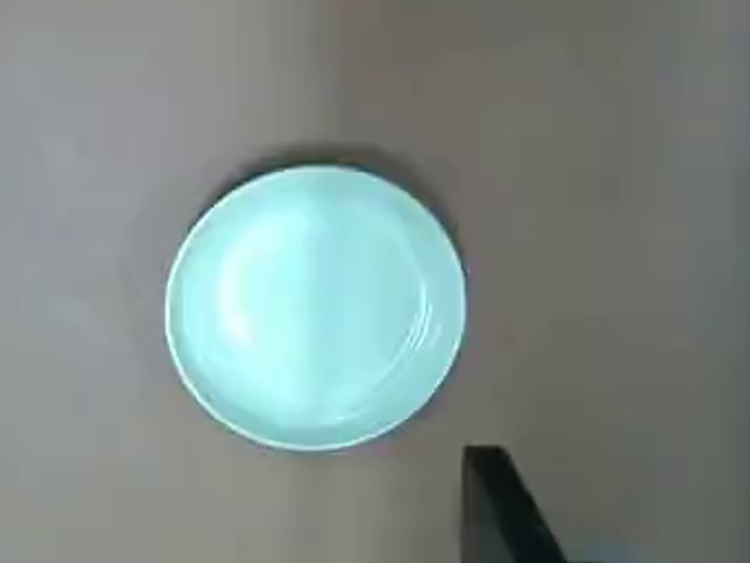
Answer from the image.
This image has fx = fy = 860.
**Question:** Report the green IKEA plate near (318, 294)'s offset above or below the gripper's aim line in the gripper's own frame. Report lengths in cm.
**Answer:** Down by 7.9 cm.

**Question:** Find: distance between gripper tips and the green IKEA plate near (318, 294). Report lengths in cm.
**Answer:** Approximately 43.3 cm.

